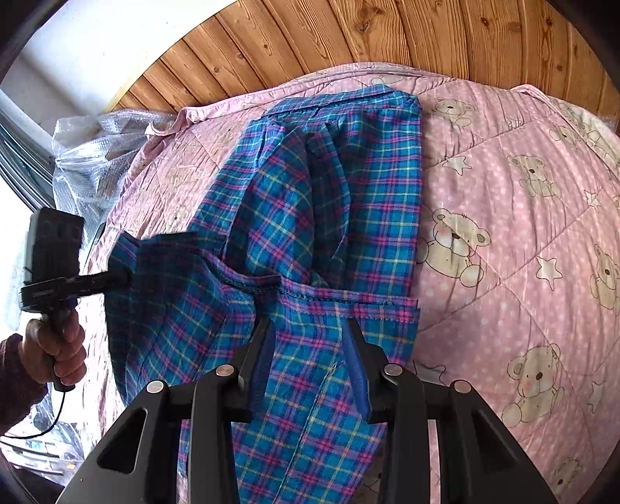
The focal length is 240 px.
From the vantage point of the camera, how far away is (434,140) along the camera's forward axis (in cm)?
22.0

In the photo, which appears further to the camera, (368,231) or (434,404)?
(368,231)

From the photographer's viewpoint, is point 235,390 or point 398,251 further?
point 398,251

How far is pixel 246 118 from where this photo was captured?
15.84 inches

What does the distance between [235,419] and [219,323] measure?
168 mm

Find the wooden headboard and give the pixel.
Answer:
(348,35)

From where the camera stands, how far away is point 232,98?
1.330 feet

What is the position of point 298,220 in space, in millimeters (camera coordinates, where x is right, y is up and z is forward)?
(-9, 36, 205)

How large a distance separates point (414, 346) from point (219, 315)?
0.590 ft

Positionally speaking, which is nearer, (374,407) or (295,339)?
(374,407)

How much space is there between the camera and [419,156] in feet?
0.71

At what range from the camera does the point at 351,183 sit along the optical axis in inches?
9.31

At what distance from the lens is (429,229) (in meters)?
0.19

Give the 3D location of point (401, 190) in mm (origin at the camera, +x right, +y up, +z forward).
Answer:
(91, 70, 212)

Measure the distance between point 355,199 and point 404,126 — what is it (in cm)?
12.5

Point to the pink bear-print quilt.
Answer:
(503, 232)

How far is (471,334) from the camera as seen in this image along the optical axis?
14.4cm

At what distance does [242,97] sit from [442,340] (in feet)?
1.72

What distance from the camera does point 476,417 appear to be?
51 mm
